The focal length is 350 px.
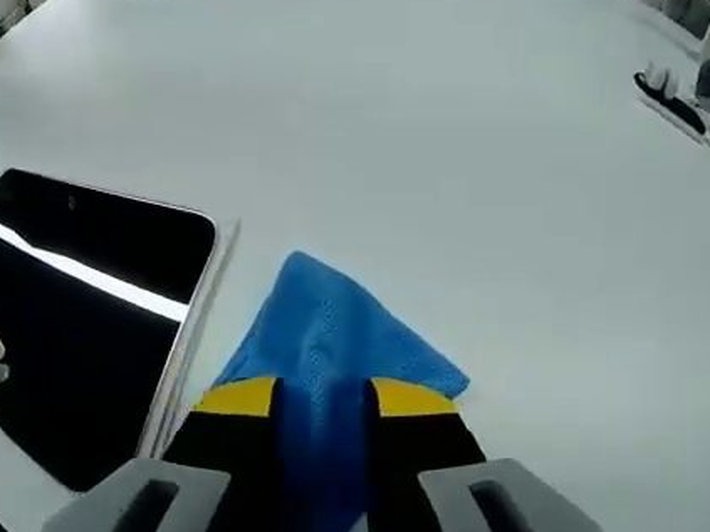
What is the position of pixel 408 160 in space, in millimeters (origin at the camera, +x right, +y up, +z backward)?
(31, 58, -191)

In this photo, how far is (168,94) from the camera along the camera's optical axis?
211 millimetres

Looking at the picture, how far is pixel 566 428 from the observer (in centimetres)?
13.3

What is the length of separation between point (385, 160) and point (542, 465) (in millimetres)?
178

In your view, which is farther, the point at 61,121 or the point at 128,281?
the point at 61,121

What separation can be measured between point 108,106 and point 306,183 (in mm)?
187

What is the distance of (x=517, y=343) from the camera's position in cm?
15.0

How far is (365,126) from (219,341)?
147 millimetres

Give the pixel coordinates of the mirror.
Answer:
[74, 301]

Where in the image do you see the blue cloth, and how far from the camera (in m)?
(334,326), 0.117 m

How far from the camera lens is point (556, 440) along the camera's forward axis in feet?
0.429

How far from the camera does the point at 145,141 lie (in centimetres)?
18.9

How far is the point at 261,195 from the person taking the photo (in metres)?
0.175

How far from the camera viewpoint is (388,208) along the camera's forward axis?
0.577ft

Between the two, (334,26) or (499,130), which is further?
(334,26)

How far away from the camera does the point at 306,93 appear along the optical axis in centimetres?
21.4

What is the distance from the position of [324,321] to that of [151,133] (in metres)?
0.178

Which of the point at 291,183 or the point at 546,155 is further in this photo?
the point at 546,155

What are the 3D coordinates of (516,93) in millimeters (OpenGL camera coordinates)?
(130, 127, -230)
